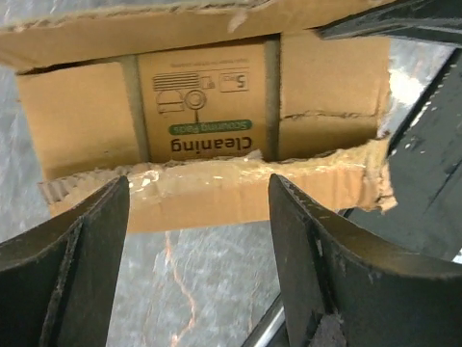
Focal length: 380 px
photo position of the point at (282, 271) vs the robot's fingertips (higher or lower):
lower
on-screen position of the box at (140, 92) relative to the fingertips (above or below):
above
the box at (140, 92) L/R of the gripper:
left
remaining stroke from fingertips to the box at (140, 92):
85 millimetres
